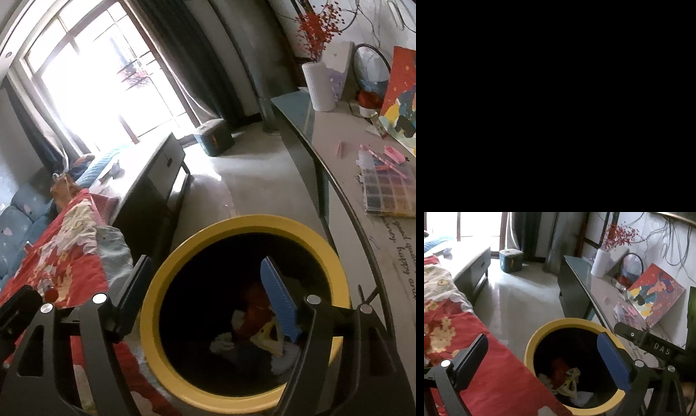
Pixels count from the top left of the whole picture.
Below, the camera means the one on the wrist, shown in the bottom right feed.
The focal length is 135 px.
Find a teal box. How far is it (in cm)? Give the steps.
Pixel: (511, 260)
Opposite edges: (499, 261), (522, 260)
Apparent size = √((522 − 499)² + (261 − 260)²) = 23 px
True size ≈ 29.8 cm
Distance = focal length × true size / apparent size = 135 × 29.8 / 23 = 174.9 cm
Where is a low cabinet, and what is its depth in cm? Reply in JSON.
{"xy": [475, 263], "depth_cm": 96.6}
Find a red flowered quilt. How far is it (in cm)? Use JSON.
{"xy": [498, 378], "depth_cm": 15.5}
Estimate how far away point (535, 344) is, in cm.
29.6
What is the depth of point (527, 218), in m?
1.543
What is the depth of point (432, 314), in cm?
21.3
